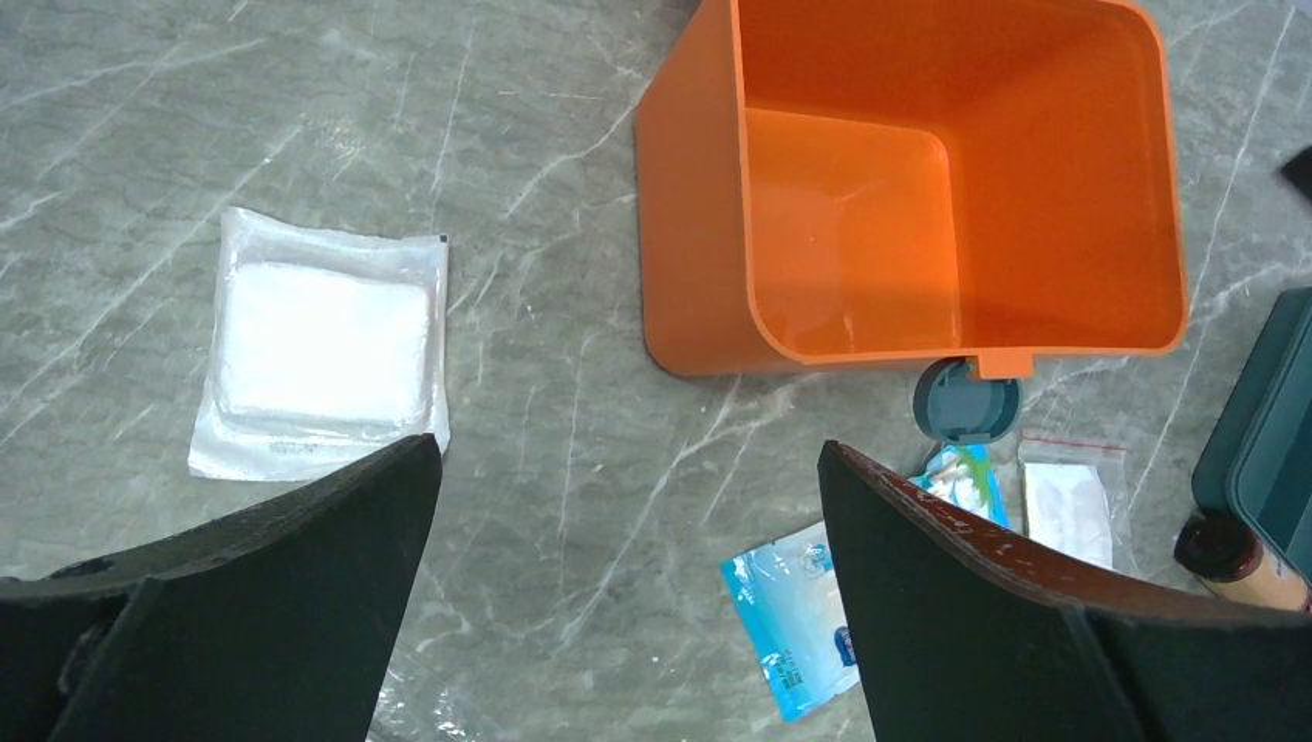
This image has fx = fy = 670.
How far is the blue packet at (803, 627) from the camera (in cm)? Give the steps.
True size ≈ 9.0 cm
Edges: (770, 544), (831, 696)
Size in pixels = √((831 − 770)² + (696 − 544)²) = 164 px
Distance from the camera = focal length × true size / size in pixels = 670 × 9.0 / 164 = 36.8 cm
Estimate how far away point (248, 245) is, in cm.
27.1
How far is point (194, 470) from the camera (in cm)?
26.6
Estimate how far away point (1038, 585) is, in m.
0.071
